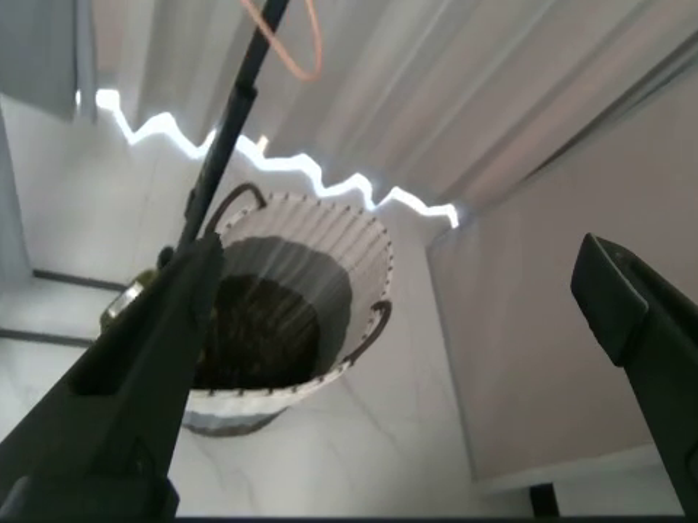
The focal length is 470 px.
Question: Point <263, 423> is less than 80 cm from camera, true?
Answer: No

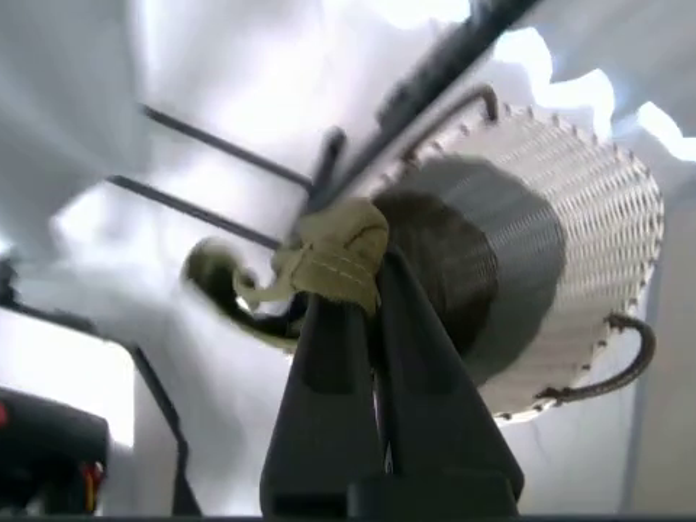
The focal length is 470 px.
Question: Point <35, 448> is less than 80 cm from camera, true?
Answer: Yes

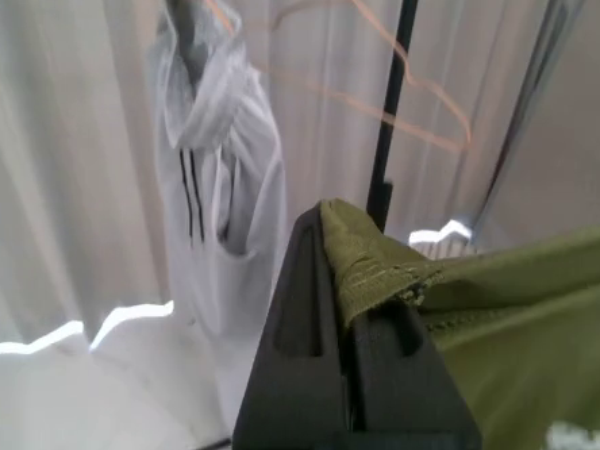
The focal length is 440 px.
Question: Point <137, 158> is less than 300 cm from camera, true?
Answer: Yes

